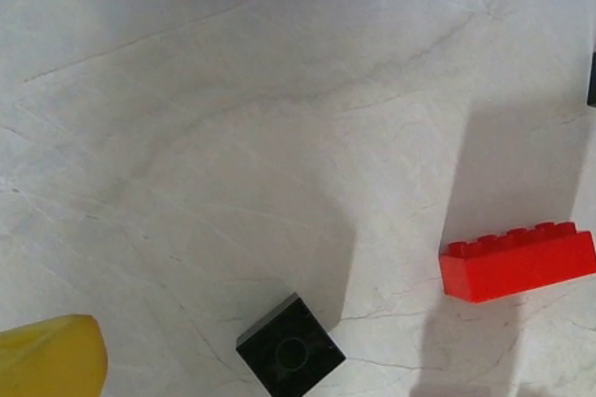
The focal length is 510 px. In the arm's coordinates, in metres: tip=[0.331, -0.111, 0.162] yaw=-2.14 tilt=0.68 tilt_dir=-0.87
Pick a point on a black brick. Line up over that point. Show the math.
Black brick: at (290, 349)
Spot straight below the gripper: (282, 287)
Gap right in the image ~ 0.002 m
Gap up in the image ~ -0.023 m
Image right, in the arm's axes = (cos(yaw), sin(yaw)) = (cos(-2.14), sin(-2.14)) = (-0.539, -0.842)
Image up, in the arm's axes = (-sin(yaw), cos(yaw)) = (0.842, -0.539)
Move = gap right * image right + gap up * image up = 0.002 * (-0.539, -0.842) + (-0.023) * (0.842, -0.539) = (-0.020, 0.011) m
Goal = tip + move = (0.331, -0.111) + (-0.020, 0.011) = (0.311, -0.100) m
Length of the move = sqrt((-0.020)**2 + 0.011**2) = 0.023 m
Lined up before moving (within 0.02 m)? 0.023 >= 0.02, so no
